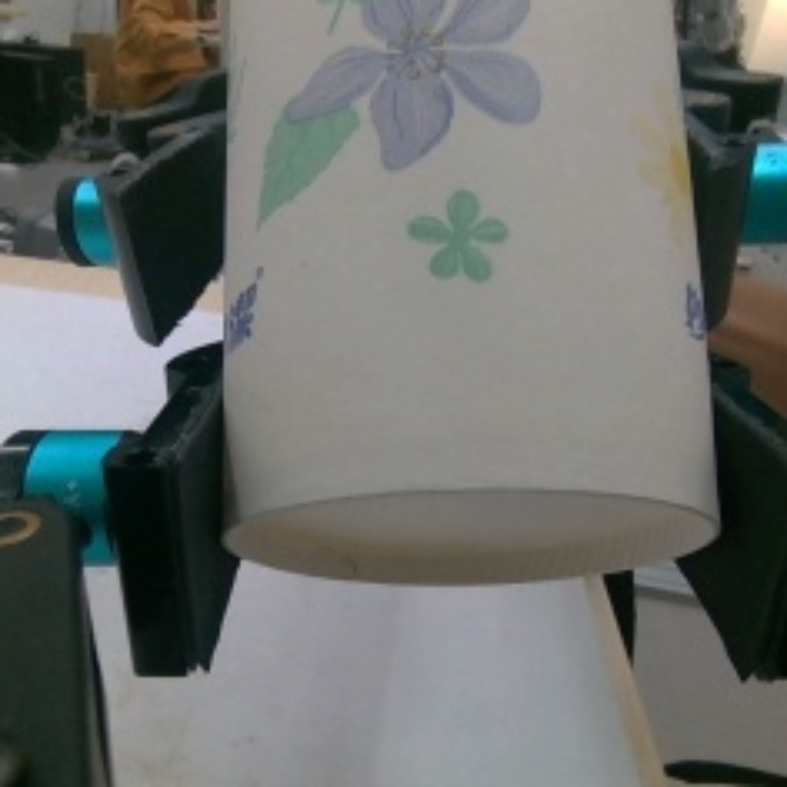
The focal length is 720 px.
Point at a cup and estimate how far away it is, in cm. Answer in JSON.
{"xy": [461, 321], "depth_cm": 7.0}
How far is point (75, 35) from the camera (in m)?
3.73
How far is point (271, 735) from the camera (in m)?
0.22
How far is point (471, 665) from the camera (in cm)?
25.8
